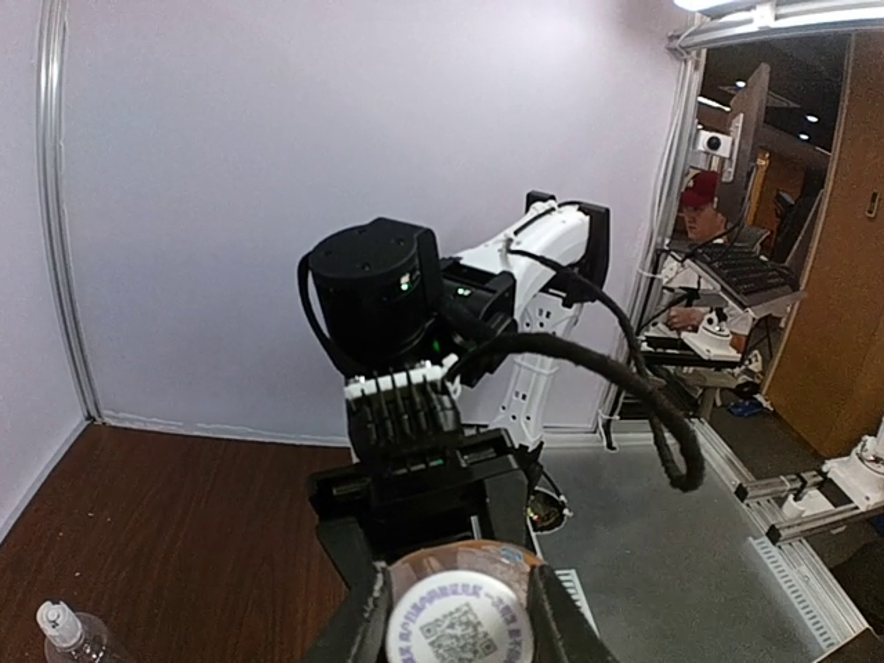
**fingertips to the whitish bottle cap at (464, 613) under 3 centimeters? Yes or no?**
yes

